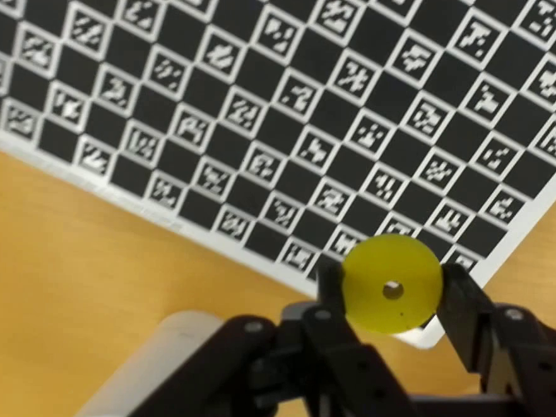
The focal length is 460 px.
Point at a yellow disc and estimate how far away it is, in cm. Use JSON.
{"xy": [390, 265], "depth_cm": 15.8}
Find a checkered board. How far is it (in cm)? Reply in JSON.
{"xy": [295, 127], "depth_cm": 23.1}
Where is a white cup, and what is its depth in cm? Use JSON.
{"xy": [186, 328], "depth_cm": 26.4}
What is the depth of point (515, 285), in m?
0.273
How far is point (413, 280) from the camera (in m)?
0.159
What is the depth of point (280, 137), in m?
0.234
